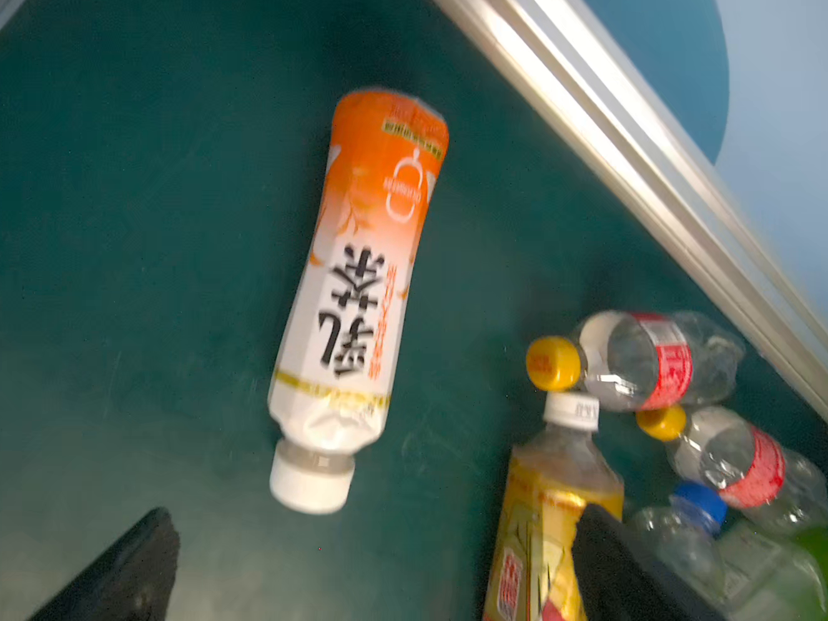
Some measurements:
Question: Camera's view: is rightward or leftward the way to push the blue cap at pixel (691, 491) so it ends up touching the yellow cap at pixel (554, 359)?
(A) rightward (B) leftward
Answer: B

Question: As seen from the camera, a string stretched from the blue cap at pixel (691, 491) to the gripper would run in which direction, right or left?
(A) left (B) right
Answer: A

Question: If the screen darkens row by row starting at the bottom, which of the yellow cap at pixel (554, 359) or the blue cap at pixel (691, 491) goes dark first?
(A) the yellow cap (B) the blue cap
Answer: B

